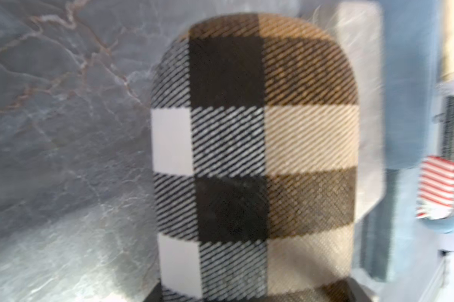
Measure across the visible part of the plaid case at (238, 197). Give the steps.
Real size ≈ 5.8 cm
Endpoints: (155, 197), (354, 197)
Size in pixels = 354 - 155 = 199 px
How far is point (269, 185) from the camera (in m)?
0.067
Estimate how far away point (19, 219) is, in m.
0.102
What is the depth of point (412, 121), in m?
0.224
